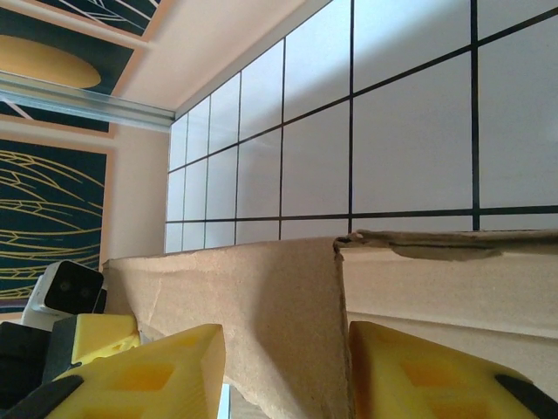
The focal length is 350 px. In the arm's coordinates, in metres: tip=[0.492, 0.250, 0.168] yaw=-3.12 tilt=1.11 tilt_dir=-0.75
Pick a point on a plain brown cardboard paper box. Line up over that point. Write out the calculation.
Plain brown cardboard paper box: pixel (475, 292)
Where the gripper would land: (286, 340)
Error right in the picture ≈ -0.022 m (as if seen from straight overhead; perspective puts the point's pixel right of the landing spot)
Error up in the picture ≈ 0.008 m
Picture right, in the arm's axes = (cos(yaw), sin(yaw)) = (cos(-3.12), sin(-3.12)) = (-1.000, -0.022)
Picture up, in the arm's axes = (-sin(yaw), cos(yaw)) = (0.022, -1.000)
Move = error right · picture right + error up · picture up = -0.022 · (-1.000, -0.022) + 0.008 · (0.022, -1.000) = (0.022, -0.008) m
Goal = tip + move = (0.492, 0.250) + (0.022, -0.008) = (0.514, 0.242) m
Distance to move = √(0.022² + (-0.008)²) = 0.023 m
Already lined up (within 0.02 m)? 0.023 ≥ 0.02, so no
